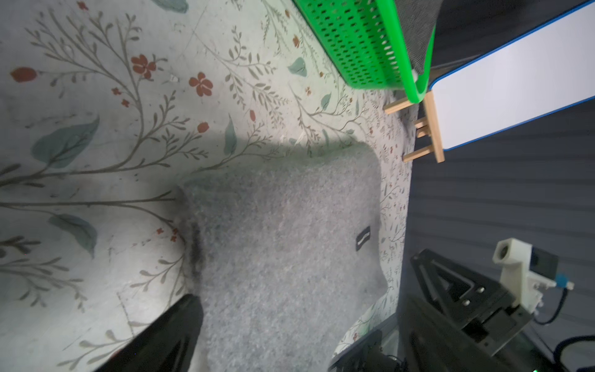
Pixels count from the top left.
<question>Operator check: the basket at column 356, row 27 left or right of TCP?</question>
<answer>right</answer>
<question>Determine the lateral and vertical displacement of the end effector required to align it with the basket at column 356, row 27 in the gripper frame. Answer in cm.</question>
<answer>6.0 to the right and 12.6 up</answer>
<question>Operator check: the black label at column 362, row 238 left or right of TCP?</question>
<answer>right</answer>
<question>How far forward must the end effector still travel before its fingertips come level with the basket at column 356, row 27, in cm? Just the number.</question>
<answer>19.4</answer>
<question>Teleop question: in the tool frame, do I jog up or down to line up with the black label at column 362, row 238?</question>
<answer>down</answer>
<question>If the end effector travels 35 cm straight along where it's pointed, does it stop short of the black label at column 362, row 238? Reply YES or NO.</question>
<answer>NO.</answer>
